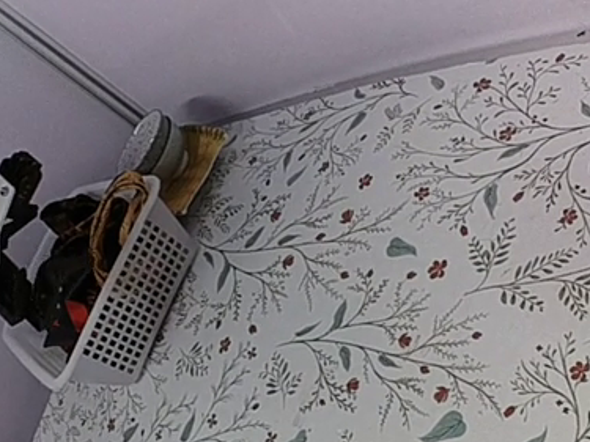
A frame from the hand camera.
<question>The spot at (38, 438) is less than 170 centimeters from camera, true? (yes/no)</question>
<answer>yes</answer>
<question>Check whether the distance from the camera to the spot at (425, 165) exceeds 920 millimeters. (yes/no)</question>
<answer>no</answer>
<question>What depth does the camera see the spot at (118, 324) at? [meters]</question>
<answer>0.556 meters</answer>
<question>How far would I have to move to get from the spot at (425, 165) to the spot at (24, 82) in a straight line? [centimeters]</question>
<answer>69.2 centimeters</answer>
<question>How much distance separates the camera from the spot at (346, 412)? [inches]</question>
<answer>15.1 inches</answer>
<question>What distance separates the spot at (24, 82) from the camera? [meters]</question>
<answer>0.811 meters</answer>
